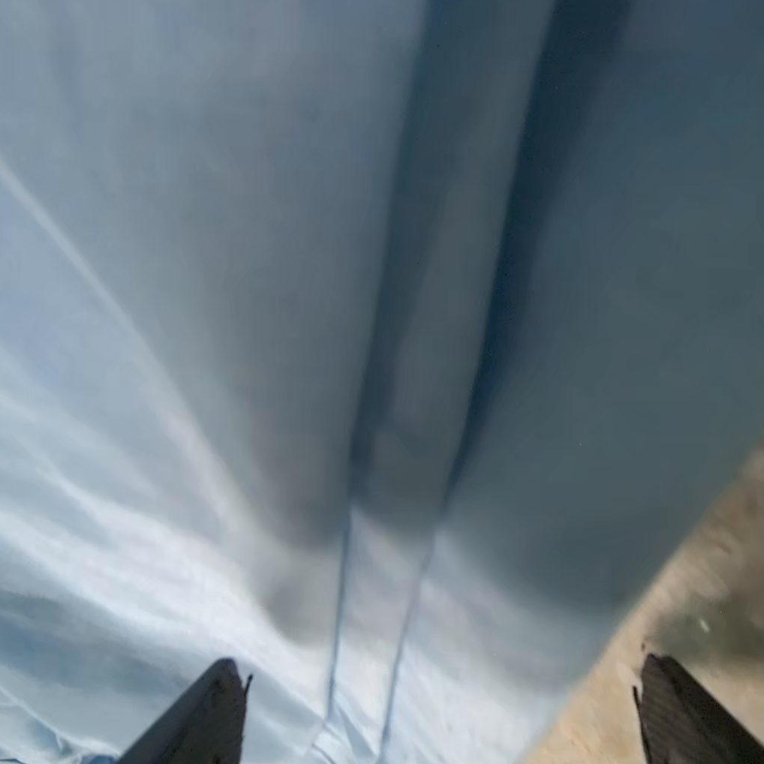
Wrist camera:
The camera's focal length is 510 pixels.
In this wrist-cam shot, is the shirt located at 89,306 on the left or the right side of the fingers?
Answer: For the shirt located at 89,306, it's left.
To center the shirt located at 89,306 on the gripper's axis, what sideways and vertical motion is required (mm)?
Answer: The gripper should go 52 millimeters to the left and 64 millimeters up.
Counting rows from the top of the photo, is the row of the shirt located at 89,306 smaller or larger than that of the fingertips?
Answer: The row number is smaller for the shirt located at 89,306.
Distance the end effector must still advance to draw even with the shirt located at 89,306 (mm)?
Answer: Around 14 millimeters to go.
